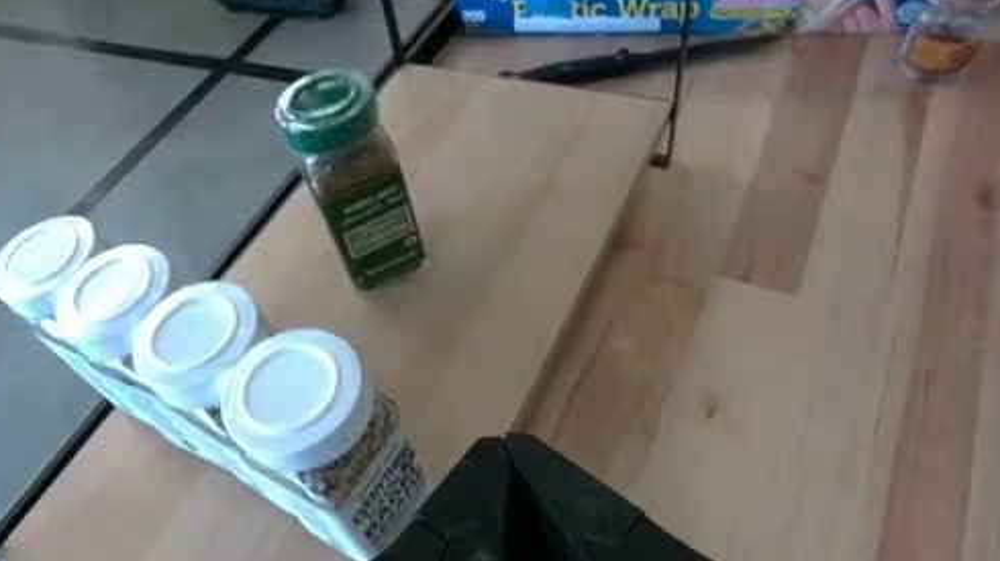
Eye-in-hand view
If this picture were rotated 90 degrees counterclockwise, which of the green-capped jar near (325, 111) or the white-capped jar near (313, 423) would be further left?
A) the white-capped jar
B) the green-capped jar
=> B)
Suppose the white-capped jar near (313, 423) and the green-capped jar near (325, 111) were shifted, keeping their distances from the camera, so it looked straight through both. Which would be in front, the green-capped jar near (325, 111) or the white-capped jar near (313, 423)?
A) the white-capped jar
B) the green-capped jar
=> A)
